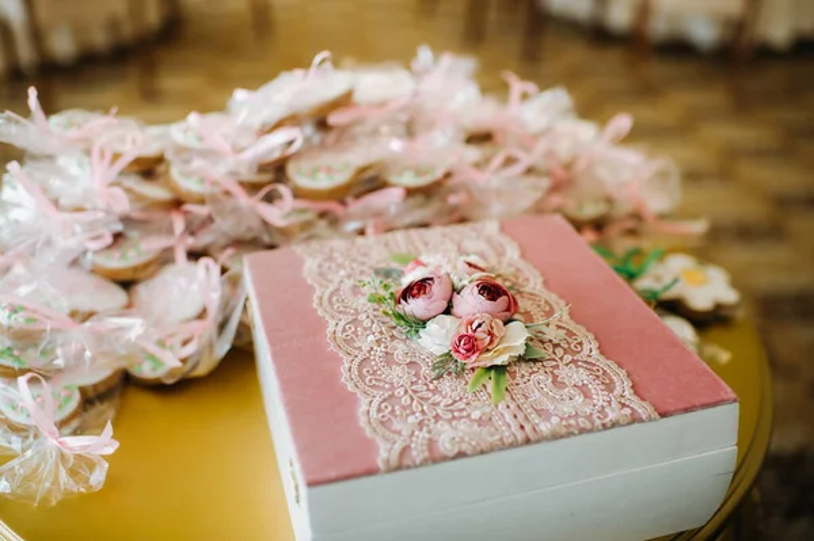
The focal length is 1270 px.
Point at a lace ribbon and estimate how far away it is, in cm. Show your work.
Pixel: (447, 400)
Edge pixels: (314, 300), (650, 419)
Span in pixels = √((650 - 314)² + (419 - 300)²) = 356 px
Real span ≈ 20.2 cm
Distance = focal length × real span / span in pixels = 1270 × 20.2 / 356 = 72.1 cm
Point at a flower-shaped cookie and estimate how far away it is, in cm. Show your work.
Pixel: (691, 284)
Edge pixels: (645, 273), (740, 297)
Span in pixels = √((740 - 645)² + (297 - 273)²) = 98 px
Real span ≈ 7.1 cm
Distance = focal length × real span / span in pixels = 1270 × 7.1 / 98 = 92.0 cm
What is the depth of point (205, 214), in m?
0.883
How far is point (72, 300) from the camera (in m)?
0.824
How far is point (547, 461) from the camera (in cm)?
68.8
